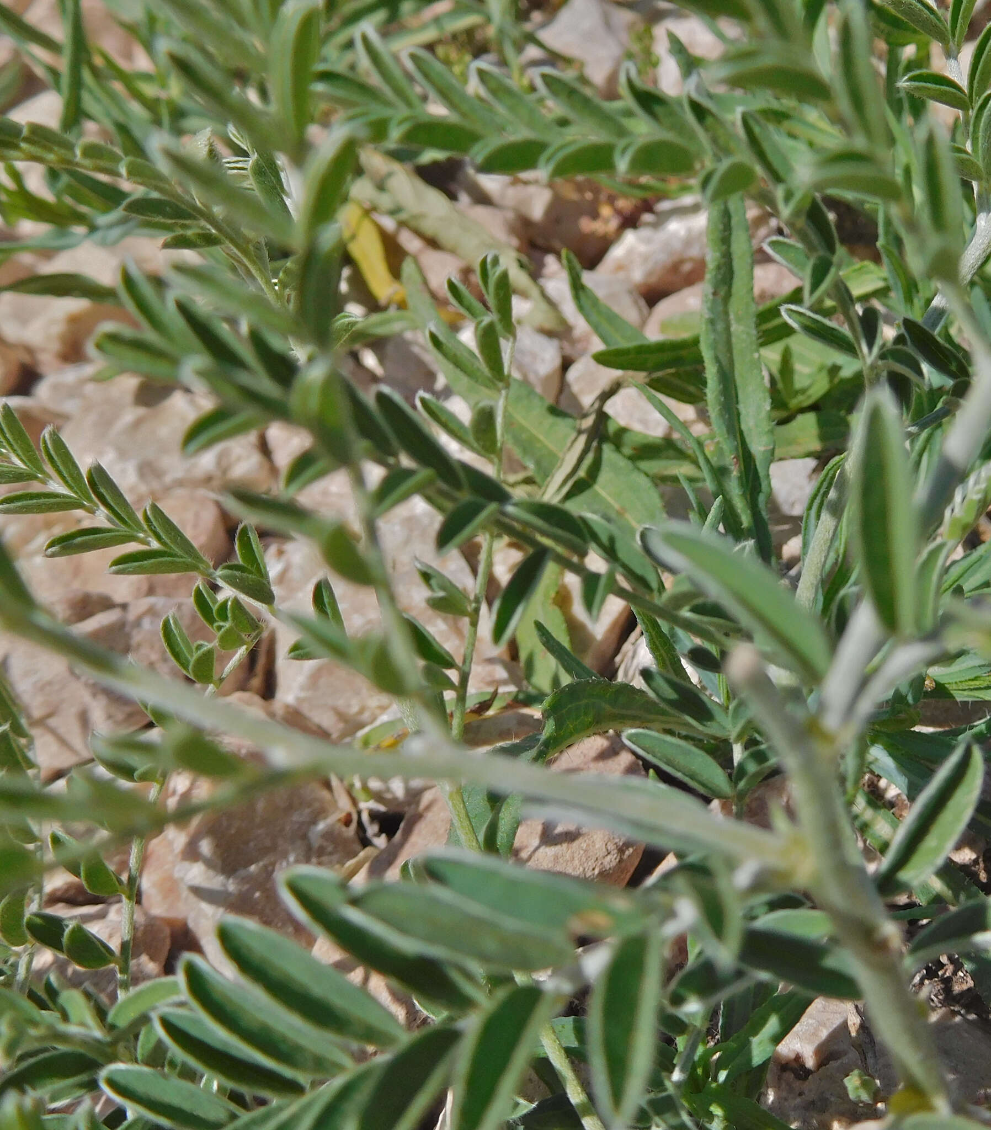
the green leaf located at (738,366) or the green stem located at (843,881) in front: The green stem.
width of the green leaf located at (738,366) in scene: 0.3 in.
